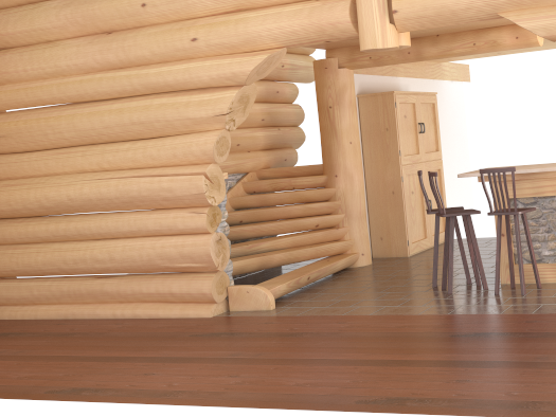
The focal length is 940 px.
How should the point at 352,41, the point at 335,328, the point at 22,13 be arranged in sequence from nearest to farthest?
the point at 335,328 → the point at 22,13 → the point at 352,41

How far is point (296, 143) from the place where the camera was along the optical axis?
47.6ft

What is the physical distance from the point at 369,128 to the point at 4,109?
502cm

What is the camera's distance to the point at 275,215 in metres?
12.7

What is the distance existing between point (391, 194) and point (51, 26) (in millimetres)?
5314

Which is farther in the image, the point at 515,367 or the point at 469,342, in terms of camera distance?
the point at 469,342

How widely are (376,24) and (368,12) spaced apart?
0.15 metres

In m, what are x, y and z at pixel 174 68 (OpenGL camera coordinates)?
(-1.11, 1.51, -10.19)

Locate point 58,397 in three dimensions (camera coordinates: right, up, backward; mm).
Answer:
(-1633, -1411, -7379)

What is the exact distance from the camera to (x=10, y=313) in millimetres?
11558

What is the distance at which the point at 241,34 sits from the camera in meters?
9.69

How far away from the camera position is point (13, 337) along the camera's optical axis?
10289mm

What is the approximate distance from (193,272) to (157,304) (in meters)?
0.55

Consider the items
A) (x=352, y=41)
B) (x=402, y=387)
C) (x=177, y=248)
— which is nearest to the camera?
(x=402, y=387)

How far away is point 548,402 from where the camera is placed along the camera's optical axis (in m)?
5.77

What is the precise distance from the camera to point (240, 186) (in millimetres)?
13198

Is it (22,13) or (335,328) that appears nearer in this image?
(335,328)

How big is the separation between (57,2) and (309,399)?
250 inches

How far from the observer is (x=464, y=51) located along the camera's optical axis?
12.0 m

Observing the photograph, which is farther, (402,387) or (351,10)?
(351,10)

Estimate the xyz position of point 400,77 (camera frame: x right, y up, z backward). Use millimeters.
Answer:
(2010, 2142, -15211)

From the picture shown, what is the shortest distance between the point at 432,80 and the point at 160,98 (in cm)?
742

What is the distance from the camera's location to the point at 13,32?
1118 centimetres
